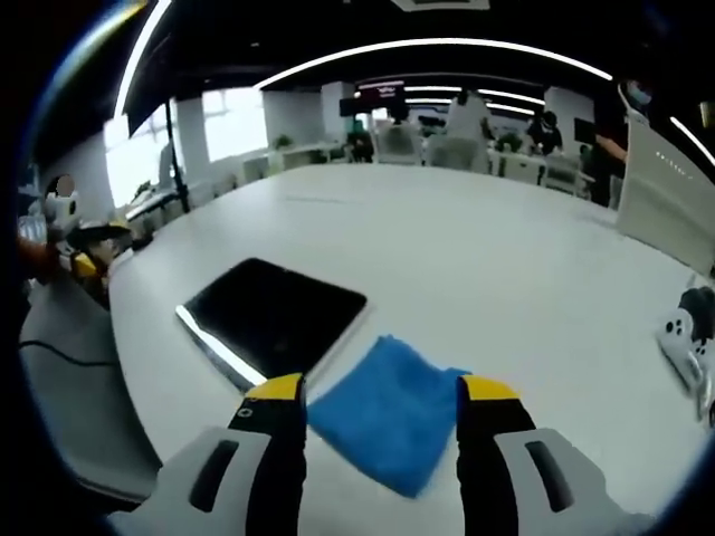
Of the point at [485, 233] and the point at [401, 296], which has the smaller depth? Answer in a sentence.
Between the point at [485, 233] and the point at [401, 296], the one closer to the camera is the point at [401, 296].
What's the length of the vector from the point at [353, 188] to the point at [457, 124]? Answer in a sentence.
The estimated distance from the point at [457, 124] to the point at [353, 188] is 197.3 centimetres.
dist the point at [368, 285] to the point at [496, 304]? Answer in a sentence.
The Euclidean distance from the point at [368, 285] to the point at [496, 304] measures 15.3 centimetres.
